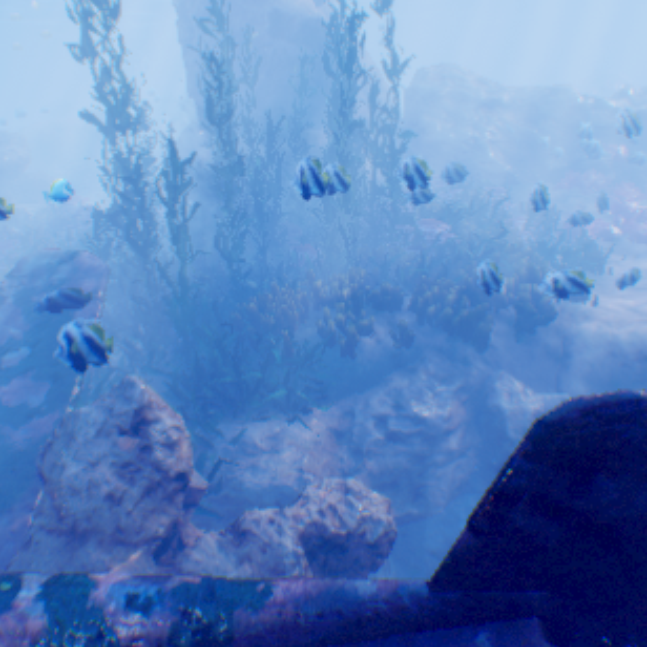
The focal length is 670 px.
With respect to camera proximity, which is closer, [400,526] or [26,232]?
[400,526]

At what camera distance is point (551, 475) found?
3860 mm

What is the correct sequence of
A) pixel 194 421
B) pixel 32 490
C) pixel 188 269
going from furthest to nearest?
pixel 188 269 > pixel 194 421 > pixel 32 490

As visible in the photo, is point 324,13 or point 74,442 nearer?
point 74,442

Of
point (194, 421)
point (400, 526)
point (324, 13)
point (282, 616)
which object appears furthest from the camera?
point (324, 13)

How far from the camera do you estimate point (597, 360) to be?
40.9ft

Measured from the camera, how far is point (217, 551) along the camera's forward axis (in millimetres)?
6680

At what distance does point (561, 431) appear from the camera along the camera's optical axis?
147 inches

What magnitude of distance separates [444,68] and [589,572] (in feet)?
89.9

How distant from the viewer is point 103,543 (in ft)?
21.4

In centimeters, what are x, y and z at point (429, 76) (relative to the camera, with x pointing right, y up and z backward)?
(452, 1060, -2725)

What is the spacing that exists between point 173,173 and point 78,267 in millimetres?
2168

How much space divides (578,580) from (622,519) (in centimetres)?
48

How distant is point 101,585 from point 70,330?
236 cm

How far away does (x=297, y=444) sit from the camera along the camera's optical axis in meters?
10.3

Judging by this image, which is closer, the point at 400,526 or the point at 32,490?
the point at 32,490

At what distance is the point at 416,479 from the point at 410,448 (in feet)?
1.53

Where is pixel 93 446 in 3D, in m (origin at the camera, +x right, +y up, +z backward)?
(-2.20, -1.10, -6.70)

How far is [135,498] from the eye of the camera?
6671mm

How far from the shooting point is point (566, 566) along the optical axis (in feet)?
13.6

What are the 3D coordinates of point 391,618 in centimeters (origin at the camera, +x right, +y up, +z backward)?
(40, -168, -438)

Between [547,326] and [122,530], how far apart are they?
9143mm

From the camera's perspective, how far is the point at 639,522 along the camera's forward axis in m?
3.95
